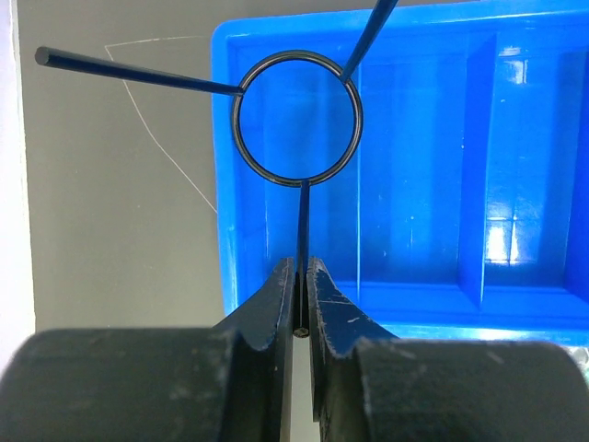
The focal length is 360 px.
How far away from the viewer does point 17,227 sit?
365 mm

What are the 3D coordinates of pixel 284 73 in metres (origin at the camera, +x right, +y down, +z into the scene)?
(-0.012, -0.120, 0.289)

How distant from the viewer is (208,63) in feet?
1.010

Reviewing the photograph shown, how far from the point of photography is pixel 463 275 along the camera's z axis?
0.919ft

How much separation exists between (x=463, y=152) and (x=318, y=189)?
117mm

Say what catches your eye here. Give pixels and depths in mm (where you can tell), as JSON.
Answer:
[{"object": "black ring", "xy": [296, 116]}, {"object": "blue bin", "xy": [424, 139], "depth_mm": 281}]

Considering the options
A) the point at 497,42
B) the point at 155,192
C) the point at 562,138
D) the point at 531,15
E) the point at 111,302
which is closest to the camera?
the point at 531,15

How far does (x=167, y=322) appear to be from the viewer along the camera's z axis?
353mm

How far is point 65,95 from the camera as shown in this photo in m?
0.336

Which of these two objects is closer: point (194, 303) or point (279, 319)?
point (279, 319)

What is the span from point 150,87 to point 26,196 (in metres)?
0.176

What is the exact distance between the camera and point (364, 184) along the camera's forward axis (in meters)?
0.295

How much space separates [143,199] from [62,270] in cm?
12.3

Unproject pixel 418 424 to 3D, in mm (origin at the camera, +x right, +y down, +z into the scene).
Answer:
(10, 16, 29)

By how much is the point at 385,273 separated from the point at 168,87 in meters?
0.248

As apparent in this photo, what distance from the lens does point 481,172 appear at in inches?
10.23

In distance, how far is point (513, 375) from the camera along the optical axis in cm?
3.1

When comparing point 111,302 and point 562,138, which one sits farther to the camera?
point 111,302
